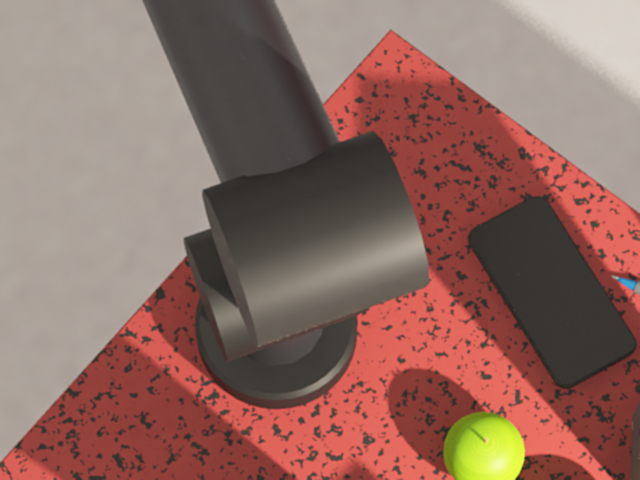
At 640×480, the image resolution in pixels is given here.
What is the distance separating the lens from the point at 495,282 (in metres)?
1.80

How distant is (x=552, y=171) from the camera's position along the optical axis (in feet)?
6.03

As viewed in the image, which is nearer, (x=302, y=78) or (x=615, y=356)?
(x=302, y=78)

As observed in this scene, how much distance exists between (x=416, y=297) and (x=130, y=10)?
1188 millimetres

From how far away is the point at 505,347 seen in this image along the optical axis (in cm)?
178.4

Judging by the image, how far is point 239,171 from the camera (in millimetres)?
1301

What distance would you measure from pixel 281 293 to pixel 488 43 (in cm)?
164.8

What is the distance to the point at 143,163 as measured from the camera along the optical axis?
9.228 feet

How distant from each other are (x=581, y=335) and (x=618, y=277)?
59 mm

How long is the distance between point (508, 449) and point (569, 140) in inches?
45.99

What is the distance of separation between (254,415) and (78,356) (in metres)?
0.99

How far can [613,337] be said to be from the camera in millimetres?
1778

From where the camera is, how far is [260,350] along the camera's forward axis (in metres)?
1.72

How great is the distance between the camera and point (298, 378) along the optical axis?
174.0cm

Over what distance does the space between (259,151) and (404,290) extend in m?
0.12

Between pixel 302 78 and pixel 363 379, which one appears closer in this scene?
pixel 302 78

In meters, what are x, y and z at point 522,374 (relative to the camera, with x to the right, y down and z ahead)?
(0.163, 0.108, 1.776)

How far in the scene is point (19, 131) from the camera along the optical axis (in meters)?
2.83

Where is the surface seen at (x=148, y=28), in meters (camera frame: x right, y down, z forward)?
(-0.223, -0.275, 2.879)

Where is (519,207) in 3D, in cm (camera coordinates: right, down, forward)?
(16.4, -2.7, 181.7)

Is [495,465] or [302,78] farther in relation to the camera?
[495,465]
